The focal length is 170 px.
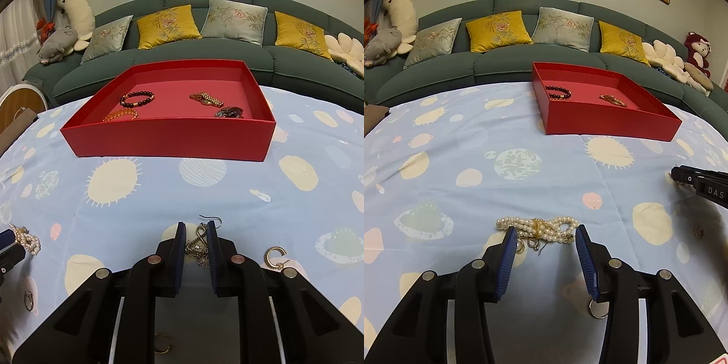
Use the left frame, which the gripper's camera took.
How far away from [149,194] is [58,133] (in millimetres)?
271

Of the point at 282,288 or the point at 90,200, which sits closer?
the point at 282,288

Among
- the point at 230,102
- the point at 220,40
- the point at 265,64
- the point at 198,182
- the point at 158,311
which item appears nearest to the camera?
the point at 158,311

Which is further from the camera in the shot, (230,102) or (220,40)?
(220,40)

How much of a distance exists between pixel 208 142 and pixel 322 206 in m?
0.127

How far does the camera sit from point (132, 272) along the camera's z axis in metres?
0.069

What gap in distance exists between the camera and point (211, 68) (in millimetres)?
288

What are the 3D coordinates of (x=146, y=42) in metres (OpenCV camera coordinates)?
(-0.260, -0.916, 0.844)

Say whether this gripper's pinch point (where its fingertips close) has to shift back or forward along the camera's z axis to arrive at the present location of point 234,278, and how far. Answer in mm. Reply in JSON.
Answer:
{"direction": "back", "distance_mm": 61}

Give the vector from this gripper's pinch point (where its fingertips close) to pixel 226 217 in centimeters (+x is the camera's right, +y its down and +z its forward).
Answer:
(2.4, -0.8, 0.3)

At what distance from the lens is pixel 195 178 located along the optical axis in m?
0.159

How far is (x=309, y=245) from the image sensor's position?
10.3 cm

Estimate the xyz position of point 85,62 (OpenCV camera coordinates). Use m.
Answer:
(-0.801, -0.950, 0.968)

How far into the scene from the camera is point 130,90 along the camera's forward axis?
12.53 inches

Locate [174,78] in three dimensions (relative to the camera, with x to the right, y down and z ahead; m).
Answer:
(-0.021, -0.219, 0.318)

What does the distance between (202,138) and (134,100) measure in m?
0.203

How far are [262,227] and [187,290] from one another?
0.074 meters

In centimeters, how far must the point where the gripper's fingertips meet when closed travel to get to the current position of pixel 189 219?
1.1

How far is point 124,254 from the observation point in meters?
0.123

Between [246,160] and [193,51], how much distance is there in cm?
78.8

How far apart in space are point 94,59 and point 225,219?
1380 millimetres

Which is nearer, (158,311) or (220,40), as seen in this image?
(158,311)

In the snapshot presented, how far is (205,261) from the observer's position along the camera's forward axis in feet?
0.369

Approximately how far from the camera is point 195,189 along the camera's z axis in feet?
0.499

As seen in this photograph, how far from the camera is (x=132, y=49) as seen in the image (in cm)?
86.5

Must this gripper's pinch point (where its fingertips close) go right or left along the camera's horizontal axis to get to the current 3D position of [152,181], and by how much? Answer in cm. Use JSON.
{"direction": "left", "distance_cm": 3.9}

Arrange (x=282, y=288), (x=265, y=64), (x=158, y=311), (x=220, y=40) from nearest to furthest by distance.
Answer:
(x=282, y=288), (x=158, y=311), (x=265, y=64), (x=220, y=40)
